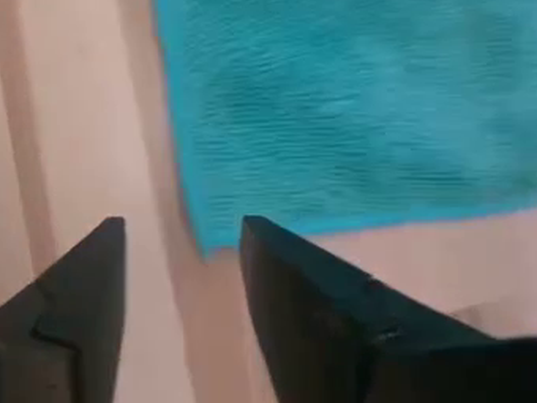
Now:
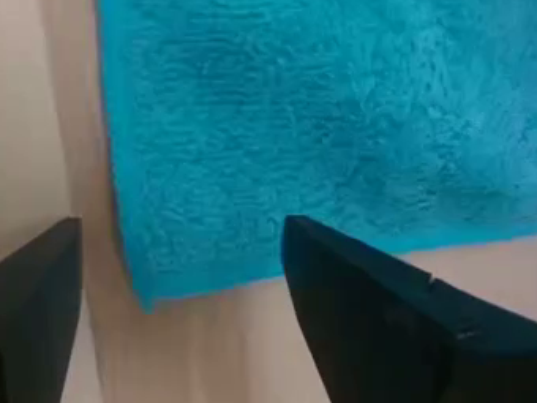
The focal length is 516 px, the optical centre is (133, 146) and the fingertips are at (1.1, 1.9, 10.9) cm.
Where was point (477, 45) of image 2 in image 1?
[430, 75]
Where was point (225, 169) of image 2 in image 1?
[254, 165]
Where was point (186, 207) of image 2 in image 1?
[230, 189]
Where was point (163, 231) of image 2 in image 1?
[213, 206]
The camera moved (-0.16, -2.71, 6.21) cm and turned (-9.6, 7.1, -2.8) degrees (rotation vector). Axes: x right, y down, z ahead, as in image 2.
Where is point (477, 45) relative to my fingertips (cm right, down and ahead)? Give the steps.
Same point in image 1: (430, 75)
Lens distortion: small
Without the rotation = (430, 75) rotated by (9.6, -7.1, 2.8) degrees = (364, 4)
Parallax in x = 364 − 477 = -113 px
Pixels from centre = 364 − 133 = 231 px
Depth = (focal length × move right − pixels from centre × move ahead) / parallax = (516 × (-0.16) − 231 × 6.21) / (-113) = (-82.56 − 1434.51) / (-113) = -1517.07 / (-113) = 13.4 cm
Right of the camera ≈ 9.1 cm
Down from the camera ≈ -2.7 cm
Offset = (right, down, depth) − fingertips = (9.1, -2.7, 13.4) − (1.1, 1.9, 10.9) = (8.0, -4.6, 2.5) cm
Between the fingers? no
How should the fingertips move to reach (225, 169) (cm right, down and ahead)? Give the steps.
Same point in image 1: (254, 165)
Lens distortion: small
Without the rotation = (254, 165) rotated by (9.6, -7.1, 2.8) degrees = (190, 83)
Parallax in y = 83 − 169 = -86 px
Pixels from centre = 83 − 146 = -63 px
Depth = (focal length × move down − pixels from centre × move ahead) / parallax = (516 × (-2.71) − (-63) × 6.21) / (-86) = (-1398.36 − (-391.23)) / (-86) = -1007.13 / (-86) = 11.7 cm
Right of the camera = (x − centre x) × depth / focal length = (225 − 133) × 11.7 / 516 = 2.1 cm
Down from the camera = (y − centre y) × depth / focal length = (169 − 146) × 11.7 / 516 = 0.5 cm
Offset = (right, down, depth) − fingertips = (2.1, 0.5, 11.7) − (1.1, 1.9, 10.9) = (1.0, -1.4, 0.8) cm
Between the fingers? maybe
